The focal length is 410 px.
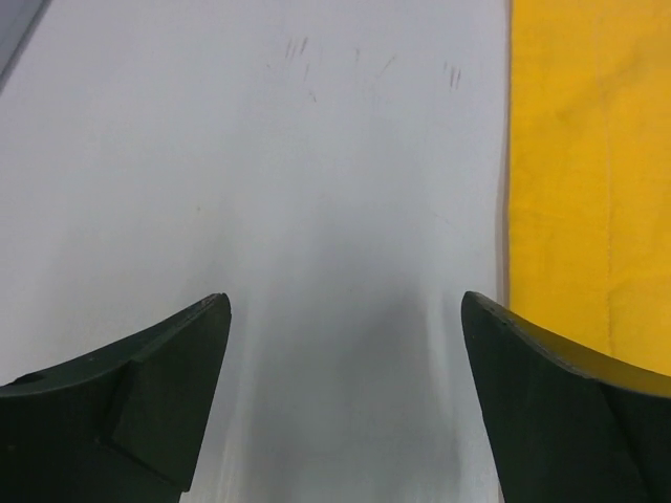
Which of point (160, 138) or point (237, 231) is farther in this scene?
point (160, 138)

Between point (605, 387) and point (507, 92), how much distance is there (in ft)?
0.647

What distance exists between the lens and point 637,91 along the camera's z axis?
0.220 meters

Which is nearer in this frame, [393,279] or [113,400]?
[113,400]

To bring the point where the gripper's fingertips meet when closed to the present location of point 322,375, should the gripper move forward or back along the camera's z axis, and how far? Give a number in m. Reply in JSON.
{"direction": "forward", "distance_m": 0.023}

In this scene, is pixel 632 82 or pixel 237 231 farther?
pixel 632 82

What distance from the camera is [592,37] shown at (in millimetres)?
235

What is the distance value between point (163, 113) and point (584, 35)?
0.809 ft

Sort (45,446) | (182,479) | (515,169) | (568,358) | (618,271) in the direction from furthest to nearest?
(515,169)
(618,271)
(182,479)
(568,358)
(45,446)

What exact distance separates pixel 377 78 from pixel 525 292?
141 mm

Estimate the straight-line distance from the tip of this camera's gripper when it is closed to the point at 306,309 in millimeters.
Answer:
38

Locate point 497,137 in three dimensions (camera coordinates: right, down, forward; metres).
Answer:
(0.082, -0.060, 0.213)

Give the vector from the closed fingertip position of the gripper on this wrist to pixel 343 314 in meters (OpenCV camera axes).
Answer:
(0.000, 0.009, 0.032)

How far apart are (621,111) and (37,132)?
31.9 centimetres

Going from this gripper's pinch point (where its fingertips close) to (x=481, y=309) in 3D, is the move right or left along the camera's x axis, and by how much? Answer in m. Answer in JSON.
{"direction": "right", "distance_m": 0.043}

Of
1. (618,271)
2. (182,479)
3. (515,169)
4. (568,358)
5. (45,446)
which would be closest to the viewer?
(45,446)

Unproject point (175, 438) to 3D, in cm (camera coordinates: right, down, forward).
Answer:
(-4.3, 4.8, 10.5)

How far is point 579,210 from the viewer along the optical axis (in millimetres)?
196

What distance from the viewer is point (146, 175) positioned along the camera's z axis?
21.2cm

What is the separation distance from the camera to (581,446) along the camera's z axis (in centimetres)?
7.4

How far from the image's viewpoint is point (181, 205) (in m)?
0.205

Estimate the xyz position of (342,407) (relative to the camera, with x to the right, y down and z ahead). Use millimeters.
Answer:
(1, 63, 167)

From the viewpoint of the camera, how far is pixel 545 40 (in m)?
0.236

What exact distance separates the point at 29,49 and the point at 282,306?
23.2 cm

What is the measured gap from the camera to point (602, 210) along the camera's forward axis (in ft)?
0.641

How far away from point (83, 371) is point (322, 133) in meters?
0.168

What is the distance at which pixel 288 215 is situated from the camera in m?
0.200
